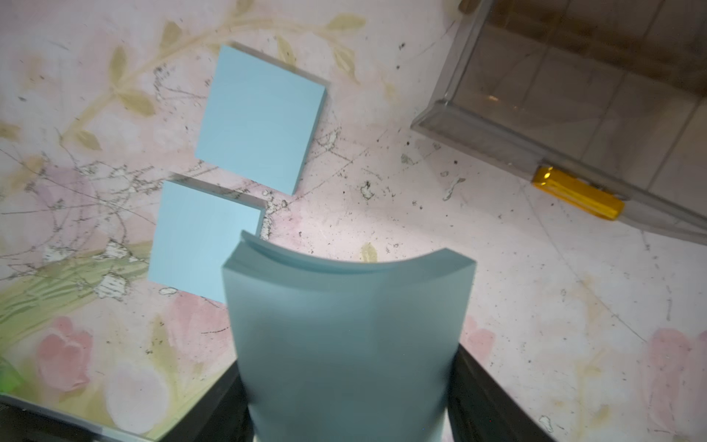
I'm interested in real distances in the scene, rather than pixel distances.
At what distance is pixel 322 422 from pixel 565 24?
0.248 meters

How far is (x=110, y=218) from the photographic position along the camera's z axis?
201mm

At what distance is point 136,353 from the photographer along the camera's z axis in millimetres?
217

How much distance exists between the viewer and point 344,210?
0.643 ft

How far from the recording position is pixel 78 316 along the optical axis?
21.3cm

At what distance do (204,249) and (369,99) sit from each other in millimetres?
167

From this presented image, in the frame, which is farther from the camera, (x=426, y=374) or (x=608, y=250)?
(x=608, y=250)

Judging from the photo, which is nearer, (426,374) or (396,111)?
(426,374)

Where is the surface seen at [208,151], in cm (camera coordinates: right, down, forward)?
(-10.4, -4.5, 18.3)

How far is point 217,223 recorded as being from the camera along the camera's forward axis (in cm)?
19.0

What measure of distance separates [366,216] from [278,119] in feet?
0.304

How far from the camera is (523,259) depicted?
19.9cm

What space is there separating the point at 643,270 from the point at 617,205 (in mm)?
131

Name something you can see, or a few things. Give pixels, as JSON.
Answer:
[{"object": "bottom drawer", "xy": [573, 76]}]

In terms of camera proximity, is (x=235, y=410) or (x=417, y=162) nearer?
(x=235, y=410)

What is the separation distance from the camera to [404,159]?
0.190 m

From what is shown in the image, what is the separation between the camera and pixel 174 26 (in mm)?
180

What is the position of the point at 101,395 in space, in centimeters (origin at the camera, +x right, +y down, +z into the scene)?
(-22.3, 15.0, 22.3)
